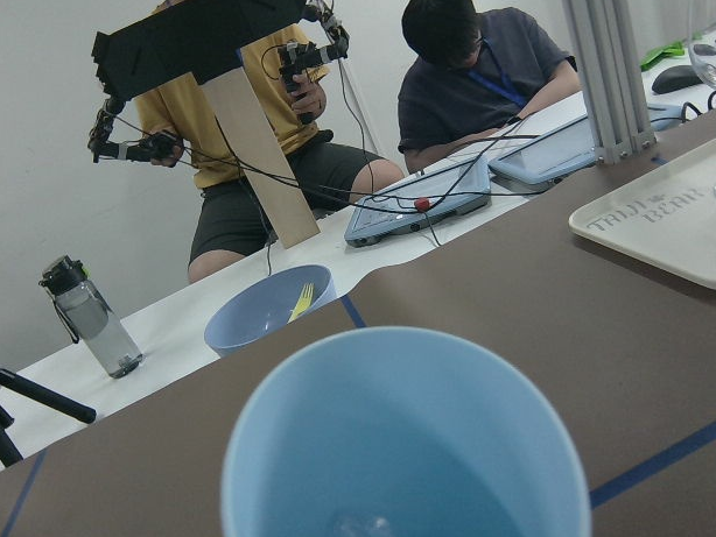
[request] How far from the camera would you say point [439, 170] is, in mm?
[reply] 1150
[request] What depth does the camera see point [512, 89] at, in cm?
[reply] 153.9
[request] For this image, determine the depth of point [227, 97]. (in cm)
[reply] 111.2
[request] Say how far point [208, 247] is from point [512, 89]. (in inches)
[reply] 37.3
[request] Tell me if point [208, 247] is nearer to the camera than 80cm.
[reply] No.
